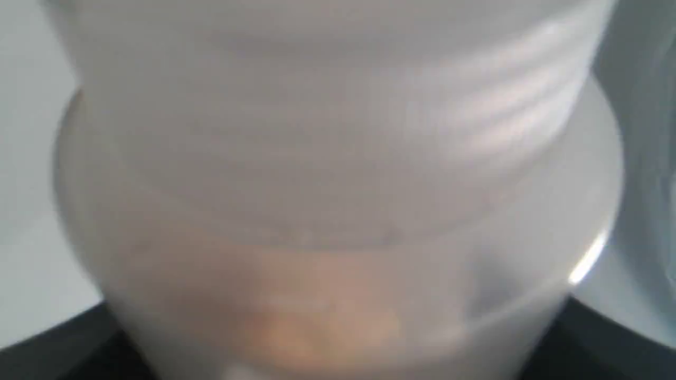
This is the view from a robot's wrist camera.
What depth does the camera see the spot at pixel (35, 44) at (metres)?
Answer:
0.240 metres
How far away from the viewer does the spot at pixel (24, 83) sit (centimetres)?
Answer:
23.6 centimetres
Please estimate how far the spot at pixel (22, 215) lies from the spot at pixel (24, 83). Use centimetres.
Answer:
6.6 centimetres
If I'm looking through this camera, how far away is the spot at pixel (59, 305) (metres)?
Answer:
0.255 metres
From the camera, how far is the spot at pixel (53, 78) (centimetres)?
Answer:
24.9 centimetres
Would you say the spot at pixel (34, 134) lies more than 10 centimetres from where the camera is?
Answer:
yes
